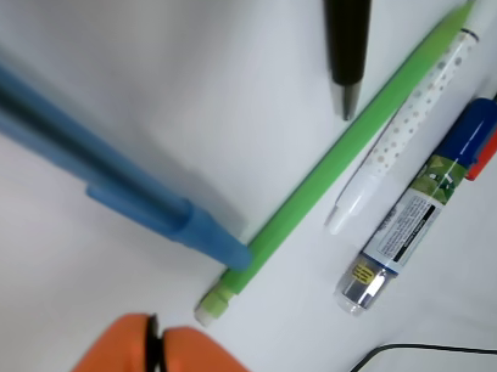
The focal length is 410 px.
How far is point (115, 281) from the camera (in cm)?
10.7
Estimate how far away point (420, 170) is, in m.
0.23
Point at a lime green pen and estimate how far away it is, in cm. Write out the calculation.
Position in the image: (392, 94)
Endpoints: (200, 320), (471, 2)
Apparent span = sqrt((471 - 200)**2 + (320 - 2)**2) = 418 px
Actual span ~ 15.0 cm
Depth = focal length * actual span / apparent span = 410 * 15.0 / 418 = 14.7 cm
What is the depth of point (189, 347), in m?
0.09
